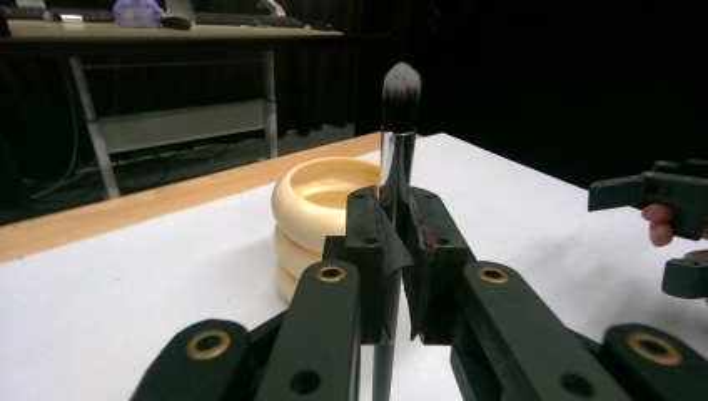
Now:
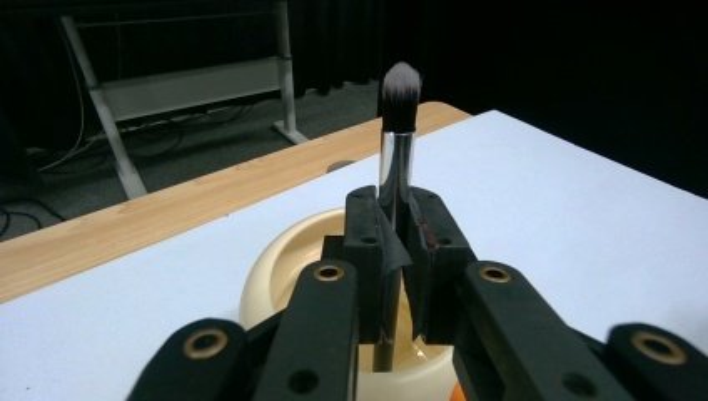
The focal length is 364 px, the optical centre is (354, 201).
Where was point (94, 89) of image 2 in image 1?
[92, 122]
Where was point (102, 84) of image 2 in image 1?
[100, 118]
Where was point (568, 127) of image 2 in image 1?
[517, 160]
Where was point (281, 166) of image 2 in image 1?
[276, 168]
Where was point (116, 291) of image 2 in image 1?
[164, 234]
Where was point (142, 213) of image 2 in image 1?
[172, 195]
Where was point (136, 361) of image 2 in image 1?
[186, 270]
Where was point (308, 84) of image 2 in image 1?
[289, 126]
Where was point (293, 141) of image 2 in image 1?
hidden
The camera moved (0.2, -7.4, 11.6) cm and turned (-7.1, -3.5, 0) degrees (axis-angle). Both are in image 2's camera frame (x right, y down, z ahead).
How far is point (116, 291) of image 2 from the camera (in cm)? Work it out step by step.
Match in image 1: (164, 234)
Lens distortion: small
With the camera's turn undone = (164, 234) rotated by (7.1, 3.5, 0) degrees = (192, 188)
Disparity in y = 188 - 291 = -103 px
Pixels from centre = 188 - 201 = -13 px
Depth = (focal length * move down - pixels from centre * move ahead) / disparity = (364 * (-7.4) - (-13) * 11.6) / (-103) = (-2693.6 - (-150.8)) / (-103) = -2542.8 / (-103) = 24.7 cm
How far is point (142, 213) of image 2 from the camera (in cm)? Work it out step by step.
Match in image 1: (172, 195)
Lens distortion: small
With the camera's turn undone = (172, 195) rotated by (7.1, 3.5, 0) degrees = (197, 150)
Disparity in y = 150 - 213 = -63 px
Pixels from centre = 150 - 201 = -51 px
Depth = (focal length * move down - pixels from centre * move ahead) / disparity = (364 * (-7.4) - (-51) * 11.6) / (-63) = (-2693.6 - (-591.6)) / (-63) = -2102 / (-63) = 33.4 cm
